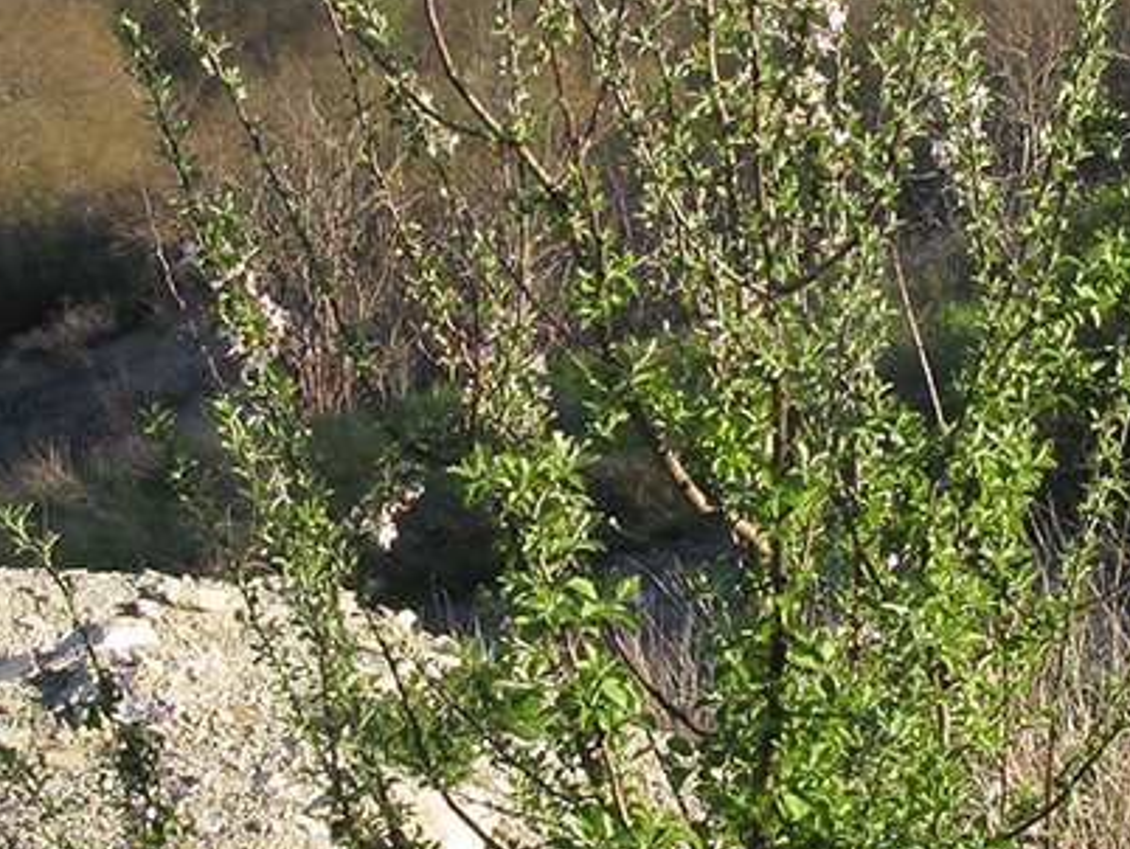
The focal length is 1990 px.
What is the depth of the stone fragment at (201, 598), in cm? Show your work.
Edge pixels: (149, 589), (242, 606)
Physical span ≈ 33.2 cm
Span in pixels = sqrt((242 - 149)^2 + (606 - 589)^2) = 95 px
Distance = focal length * physical span / span in pixels = 1990 * 33.2 / 95 = 695.5 cm
